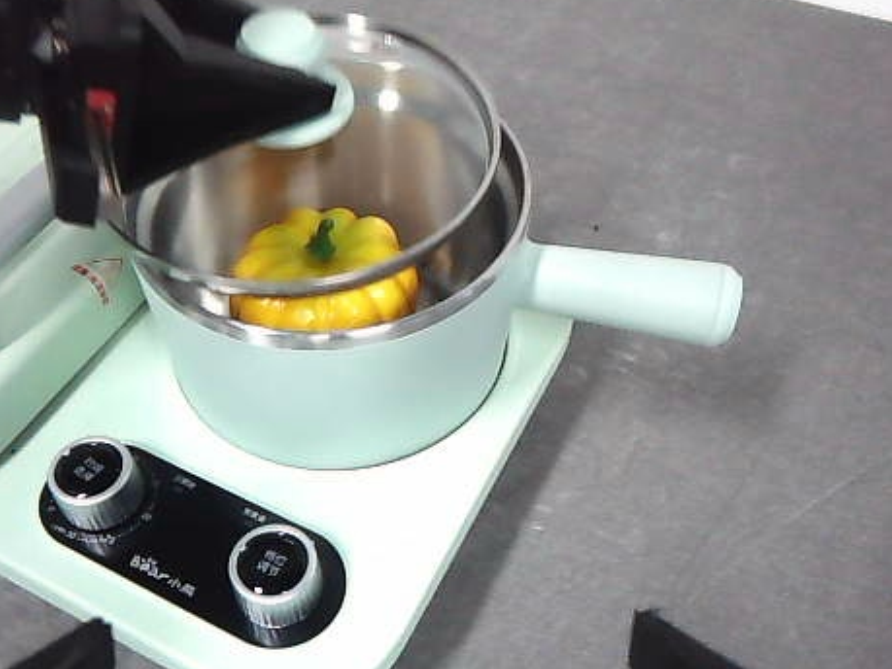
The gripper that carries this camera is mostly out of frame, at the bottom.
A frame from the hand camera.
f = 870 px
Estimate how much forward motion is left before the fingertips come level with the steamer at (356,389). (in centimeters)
Still 20.0 centimeters.
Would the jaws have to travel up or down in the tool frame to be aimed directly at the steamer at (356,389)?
Go down.
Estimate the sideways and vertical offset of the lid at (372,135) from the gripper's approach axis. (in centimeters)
Move the gripper 0.1 centimeters to the right and 5.6 centimeters up.
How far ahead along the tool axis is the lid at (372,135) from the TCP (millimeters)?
291 millimeters from the fingertips.
